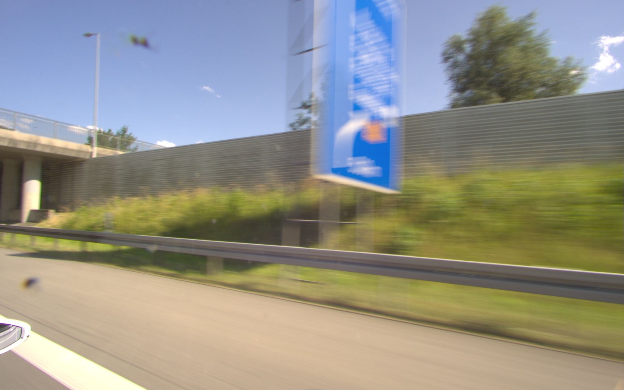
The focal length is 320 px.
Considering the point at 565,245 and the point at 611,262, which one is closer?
the point at 611,262

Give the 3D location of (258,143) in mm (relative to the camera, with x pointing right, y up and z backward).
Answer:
(-2601, 2651, -15321)

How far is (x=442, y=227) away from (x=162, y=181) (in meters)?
16.0

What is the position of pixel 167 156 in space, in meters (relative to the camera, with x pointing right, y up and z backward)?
(-8.43, 2.48, -18.61)

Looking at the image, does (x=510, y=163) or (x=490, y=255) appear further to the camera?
(x=510, y=163)

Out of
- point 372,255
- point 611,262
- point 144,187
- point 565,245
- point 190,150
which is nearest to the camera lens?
point 372,255

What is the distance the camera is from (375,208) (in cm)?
1063

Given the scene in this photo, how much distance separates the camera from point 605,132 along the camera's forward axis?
924 cm

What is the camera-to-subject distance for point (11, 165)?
941 inches

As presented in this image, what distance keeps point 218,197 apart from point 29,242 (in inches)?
306

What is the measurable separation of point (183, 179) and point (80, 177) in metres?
11.4

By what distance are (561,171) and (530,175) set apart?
5.74 feet

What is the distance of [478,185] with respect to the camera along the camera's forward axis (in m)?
9.21

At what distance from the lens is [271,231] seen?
1106cm

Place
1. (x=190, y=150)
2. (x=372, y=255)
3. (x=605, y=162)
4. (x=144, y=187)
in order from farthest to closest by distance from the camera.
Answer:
(x=144, y=187) → (x=190, y=150) → (x=605, y=162) → (x=372, y=255)

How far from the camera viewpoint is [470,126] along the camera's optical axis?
1081 centimetres

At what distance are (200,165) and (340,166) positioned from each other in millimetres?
12244

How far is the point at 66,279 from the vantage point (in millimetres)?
6477

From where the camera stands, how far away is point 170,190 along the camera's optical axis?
18.3m

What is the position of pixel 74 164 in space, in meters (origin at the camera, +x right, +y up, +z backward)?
(-17.94, 2.66, -24.10)

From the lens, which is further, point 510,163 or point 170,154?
point 170,154

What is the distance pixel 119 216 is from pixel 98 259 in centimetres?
797

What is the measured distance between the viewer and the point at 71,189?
24.3 meters
